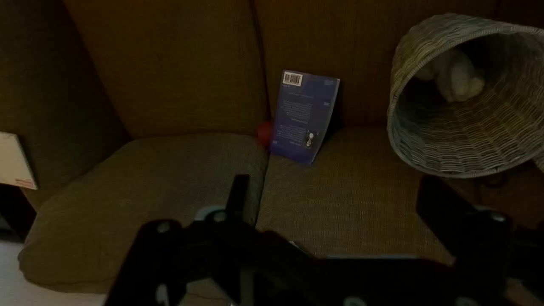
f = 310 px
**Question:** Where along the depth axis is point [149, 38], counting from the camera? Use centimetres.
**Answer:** The depth is 83.6 centimetres.

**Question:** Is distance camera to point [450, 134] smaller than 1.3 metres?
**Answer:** yep

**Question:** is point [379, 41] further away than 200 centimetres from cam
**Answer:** nope

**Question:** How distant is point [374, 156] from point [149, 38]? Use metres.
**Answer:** That's roughly 0.666 metres.

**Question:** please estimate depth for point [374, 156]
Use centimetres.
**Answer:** I'd estimate 78.0 centimetres.

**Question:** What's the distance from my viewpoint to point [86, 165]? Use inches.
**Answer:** Depth: 36.2 inches.

